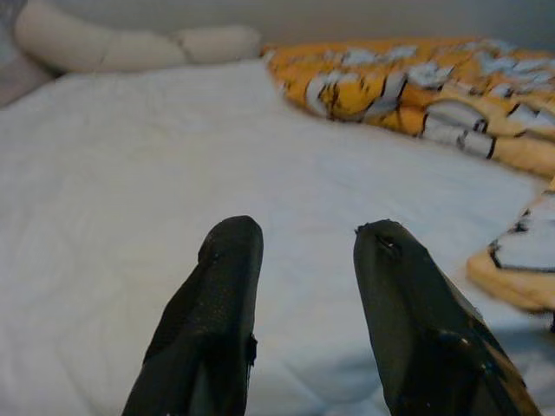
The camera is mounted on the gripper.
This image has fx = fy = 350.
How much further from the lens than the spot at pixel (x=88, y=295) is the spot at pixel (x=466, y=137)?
22.7 cm
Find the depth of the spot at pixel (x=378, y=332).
8.2 cm
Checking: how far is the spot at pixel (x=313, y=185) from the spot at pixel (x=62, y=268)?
31.7 cm
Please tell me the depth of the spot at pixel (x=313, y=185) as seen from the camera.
49.4 cm
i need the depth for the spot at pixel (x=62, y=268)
36.7 cm
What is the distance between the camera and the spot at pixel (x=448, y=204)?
45.4 cm
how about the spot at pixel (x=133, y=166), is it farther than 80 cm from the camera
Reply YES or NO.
NO
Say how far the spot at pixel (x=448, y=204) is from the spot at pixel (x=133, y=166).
46.3 cm
